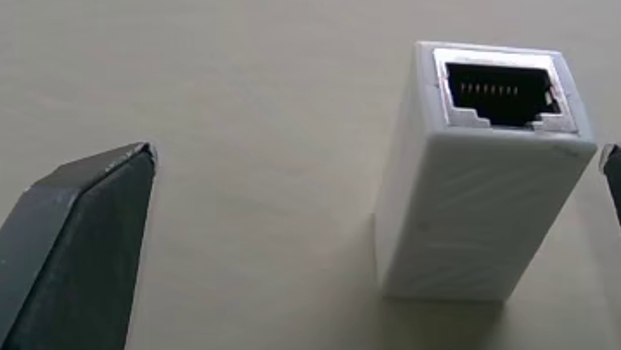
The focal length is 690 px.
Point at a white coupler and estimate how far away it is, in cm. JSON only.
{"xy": [483, 174], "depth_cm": 9.0}
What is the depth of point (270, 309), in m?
0.11
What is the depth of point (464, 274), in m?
0.11
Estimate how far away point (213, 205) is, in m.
0.12
